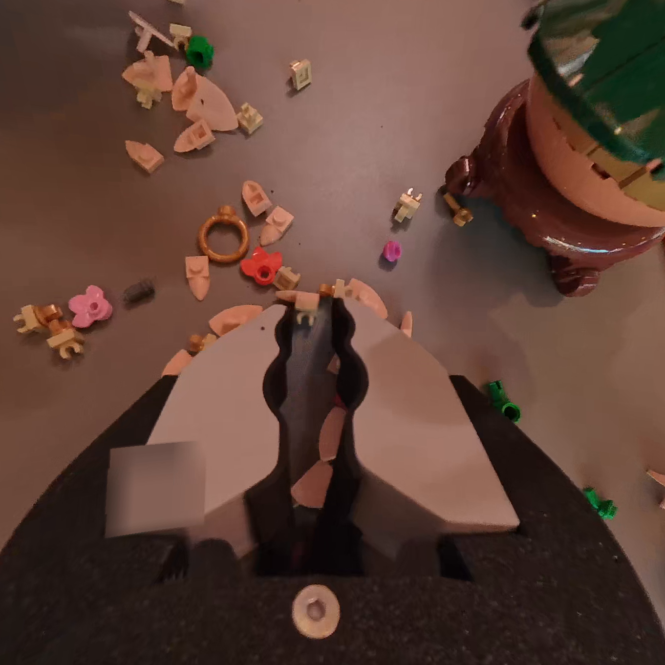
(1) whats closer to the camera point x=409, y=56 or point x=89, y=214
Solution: point x=89, y=214
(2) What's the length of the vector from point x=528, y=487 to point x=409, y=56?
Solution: 7.3 inches
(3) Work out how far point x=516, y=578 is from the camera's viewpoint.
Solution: 2.2 inches
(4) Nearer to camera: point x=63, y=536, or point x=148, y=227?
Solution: point x=63, y=536
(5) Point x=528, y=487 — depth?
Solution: 2.7 inches
